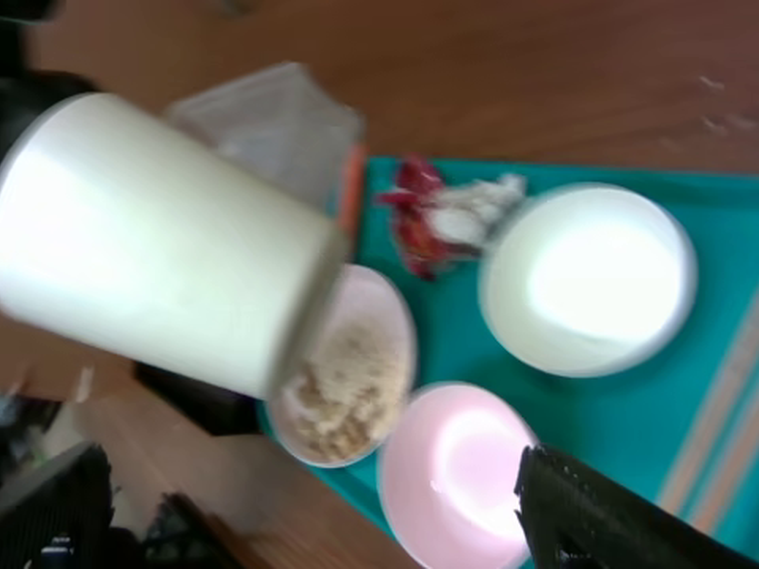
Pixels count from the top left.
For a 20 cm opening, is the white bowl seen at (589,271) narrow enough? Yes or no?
Yes.
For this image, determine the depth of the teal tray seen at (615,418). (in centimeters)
31.6 cm.
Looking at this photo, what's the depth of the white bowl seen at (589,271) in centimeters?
34.1 cm.
